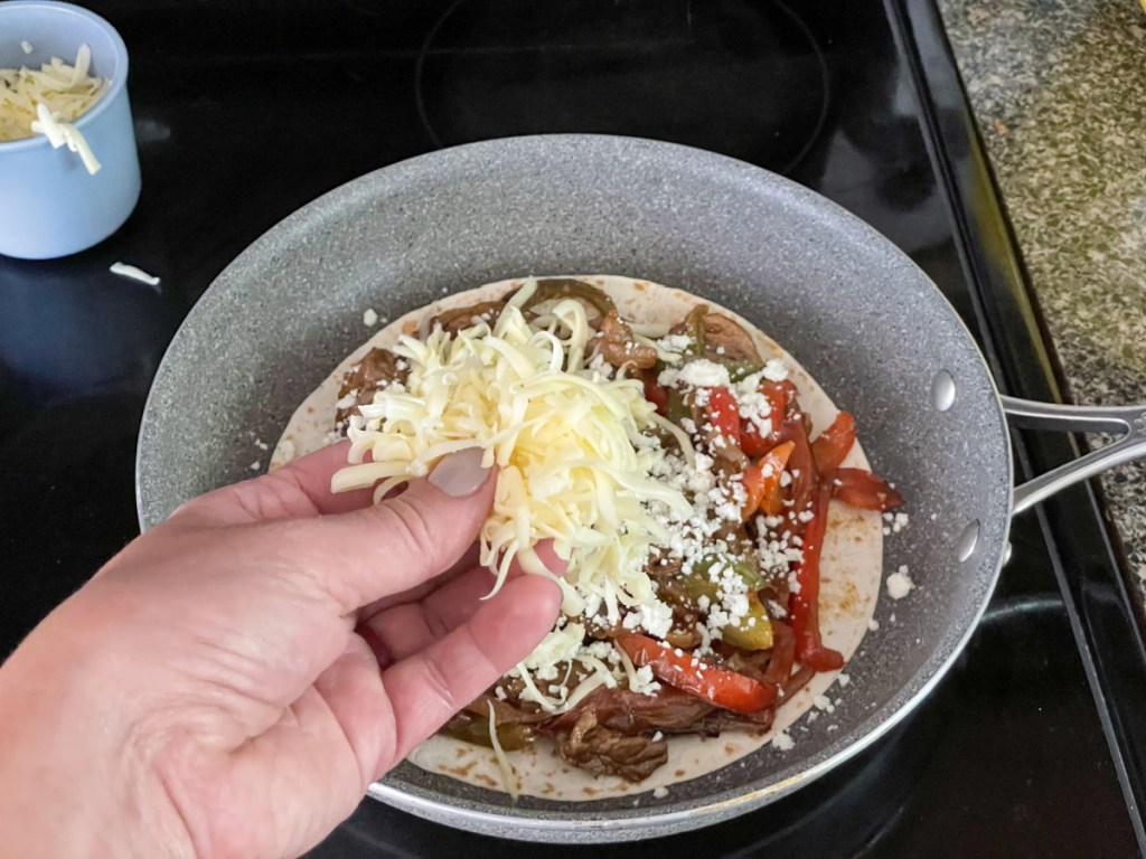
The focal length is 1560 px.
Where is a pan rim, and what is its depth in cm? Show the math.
Position in the image: (685, 808)
Edges: (424, 154), (754, 808)
Size in the image = sqrt((754 - 424)^2 + (808 - 154)^2) = 733 px
True size: about 23.6 cm
Depth = focal length * true size / size in the image = 1560 * 23.6 / 733 = 50.2 cm
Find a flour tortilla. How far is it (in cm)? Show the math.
Position in the image: (683, 752)
Edges: (376, 334), (811, 706)
Size in the image = sqrt((811 - 376)^2 + (706 - 334)^2) = 572 px
True size: about 22.0 cm
Depth = focal length * true size / size in the image = 1560 * 22.0 / 572 = 60.0 cm
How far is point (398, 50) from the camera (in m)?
0.805
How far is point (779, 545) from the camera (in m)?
0.598
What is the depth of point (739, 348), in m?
0.640
